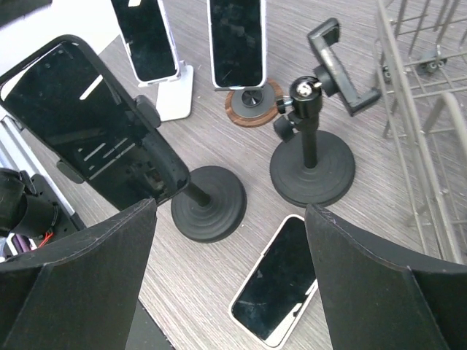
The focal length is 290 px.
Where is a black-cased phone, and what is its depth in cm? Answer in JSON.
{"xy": [62, 92], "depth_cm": 20.3}
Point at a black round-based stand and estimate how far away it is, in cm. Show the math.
Location: (208, 211)
Endpoints: (188, 237), (233, 173)
Apparent size = sqrt((233 - 188)**2 + (237 - 173)**2) = 78 px
Physical size ~ 10.9 cm
Depth = focal length * physical size / apparent size = 290 * 10.9 / 78 = 40.5 cm
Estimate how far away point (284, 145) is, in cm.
40.2
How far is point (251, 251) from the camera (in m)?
0.375
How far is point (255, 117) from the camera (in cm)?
43.8
